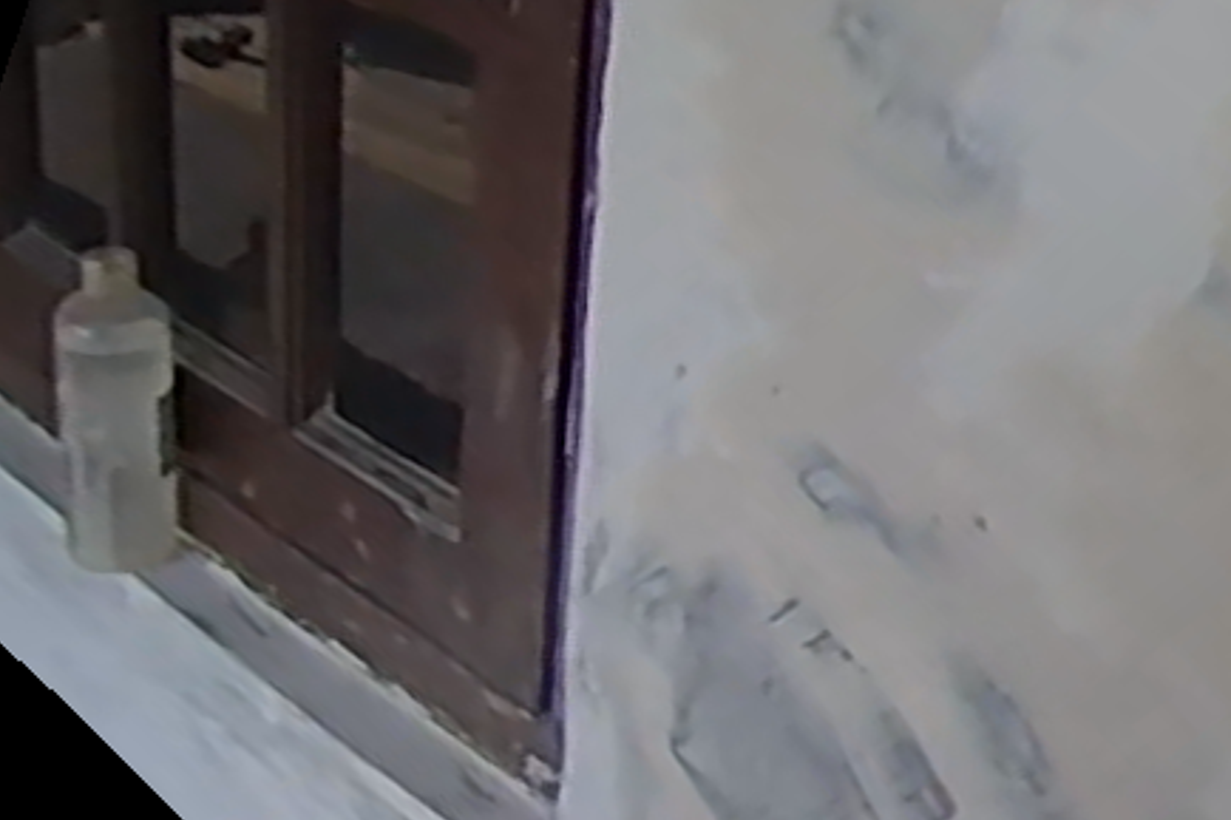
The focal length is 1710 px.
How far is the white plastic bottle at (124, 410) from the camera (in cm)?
78.6
